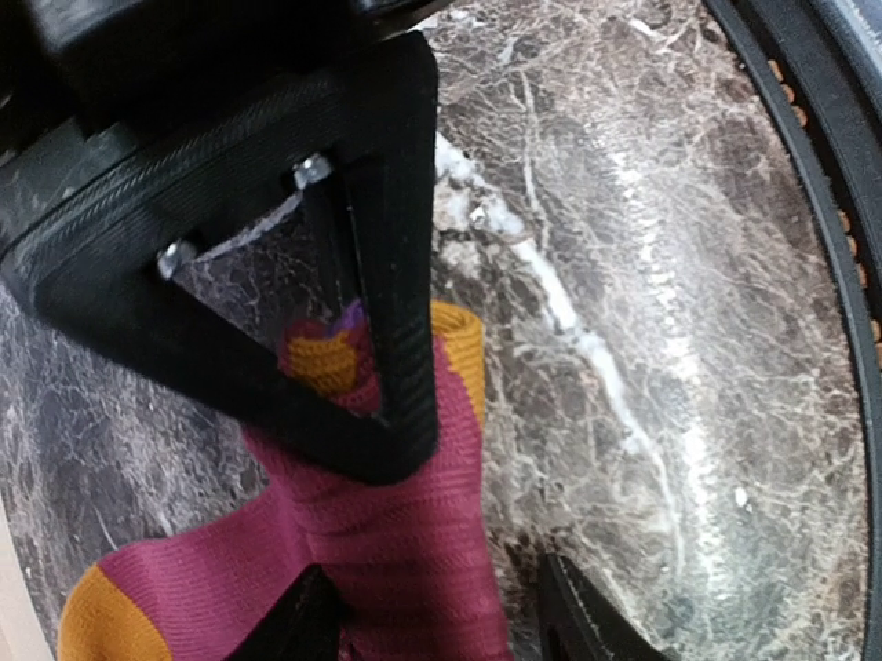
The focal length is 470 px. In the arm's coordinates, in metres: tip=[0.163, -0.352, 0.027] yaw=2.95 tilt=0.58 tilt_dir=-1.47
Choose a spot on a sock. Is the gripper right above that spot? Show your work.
Sock: at (403, 550)
Spot straight below the gripper: (441, 582)
Gap right in the image ~ -0.007 m
Gap up in the image ~ 0.010 m
Image right, in the arm's axes = (cos(yaw), sin(yaw)) = (cos(2.95), sin(2.95)) = (-0.982, 0.190)
Image up, in the arm's axes = (-sin(yaw), cos(yaw)) = (-0.190, -0.982)
Move = gap right * image right + gap up * image up = -0.007 * (-0.982, 0.190) + 0.010 * (-0.190, -0.982) = (0.005, -0.011) m
Target = tip + move = (0.163, -0.352) + (0.005, -0.011) = (0.168, -0.363) m
Length of the move = sqrt(0.005**2 + (-0.011)**2) = 0.012 m
Lined up (within 0.02 m)? 0.012 < 0.02, so yes
